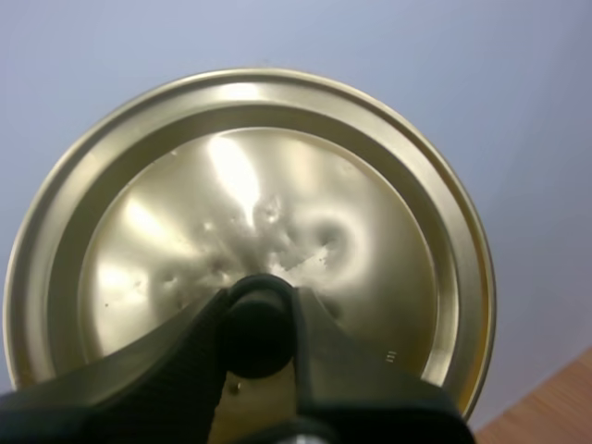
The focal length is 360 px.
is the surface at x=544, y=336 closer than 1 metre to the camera Yes.
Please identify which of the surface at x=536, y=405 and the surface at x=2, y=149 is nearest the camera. The surface at x=2, y=149 sits closer.
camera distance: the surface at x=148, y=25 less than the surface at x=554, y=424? Yes.
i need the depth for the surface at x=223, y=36 Approximately 0.292 metres.
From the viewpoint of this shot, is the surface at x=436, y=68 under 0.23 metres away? No.
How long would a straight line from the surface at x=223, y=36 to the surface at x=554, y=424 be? Estimated: 0.608 metres.
